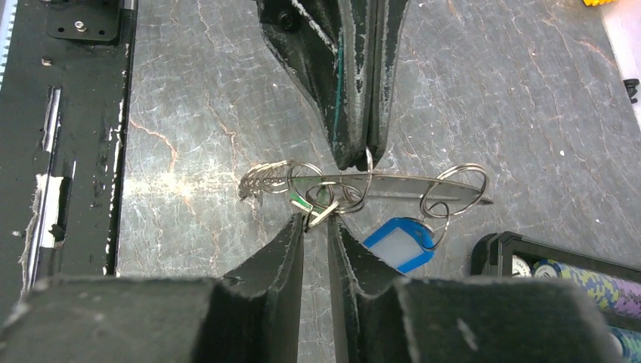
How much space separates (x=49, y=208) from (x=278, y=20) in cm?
31.7

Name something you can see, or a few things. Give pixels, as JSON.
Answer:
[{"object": "flat keyring", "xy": [409, 181]}, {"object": "tiny silver key", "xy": [320, 215]}, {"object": "blue tag", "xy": [400, 237]}]

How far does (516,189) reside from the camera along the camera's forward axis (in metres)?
0.417

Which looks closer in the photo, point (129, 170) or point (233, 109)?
point (129, 170)

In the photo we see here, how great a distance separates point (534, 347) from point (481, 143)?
44.5cm

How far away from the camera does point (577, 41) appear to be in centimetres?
51.0

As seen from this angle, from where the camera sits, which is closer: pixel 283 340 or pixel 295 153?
pixel 283 340

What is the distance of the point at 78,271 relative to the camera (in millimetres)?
306

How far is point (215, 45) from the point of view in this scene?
1.295 feet

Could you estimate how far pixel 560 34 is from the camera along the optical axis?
0.507m

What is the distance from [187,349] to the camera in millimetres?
30

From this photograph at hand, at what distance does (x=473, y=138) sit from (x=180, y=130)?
36.1cm

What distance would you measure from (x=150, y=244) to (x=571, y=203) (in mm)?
512

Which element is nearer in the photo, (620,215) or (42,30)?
(42,30)

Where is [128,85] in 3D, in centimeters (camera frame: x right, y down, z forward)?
(-21.3, -10.9, 36.3)

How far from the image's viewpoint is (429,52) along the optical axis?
0.450 metres

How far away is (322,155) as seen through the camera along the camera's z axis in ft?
1.251

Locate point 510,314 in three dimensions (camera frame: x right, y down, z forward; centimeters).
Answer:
(1.9, 1.3, 3.2)
